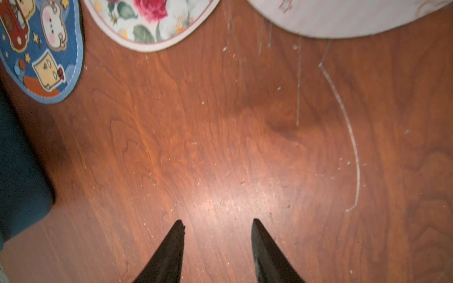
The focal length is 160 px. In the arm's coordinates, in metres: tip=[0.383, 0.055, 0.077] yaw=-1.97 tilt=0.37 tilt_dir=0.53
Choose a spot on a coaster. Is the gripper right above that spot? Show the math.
Coaster: at (41, 40)
Going straight down, the gripper lands at: (240, 177)
Gap right in the picture ≈ -0.250 m
Gap up in the picture ≈ 0.133 m
Picture right, in the arm's axes = (cos(yaw), sin(yaw)) = (cos(-1.97), sin(-1.97)) = (-0.389, -0.921)
Picture up, in the arm's axes = (-sin(yaw), cos(yaw)) = (0.921, -0.389)
Move = gap right * picture right + gap up * picture up = -0.250 * (-0.389, -0.921) + 0.133 * (0.921, -0.389) = (0.220, 0.179) m
Goal = tip + move = (0.383, 0.055) + (0.220, 0.179) = (0.603, 0.234) m
Length of the move = sqrt(0.220^2 + 0.179^2) = 0.284 m
Lined up (within 0.02 m)? 0.284 >= 0.02, so no
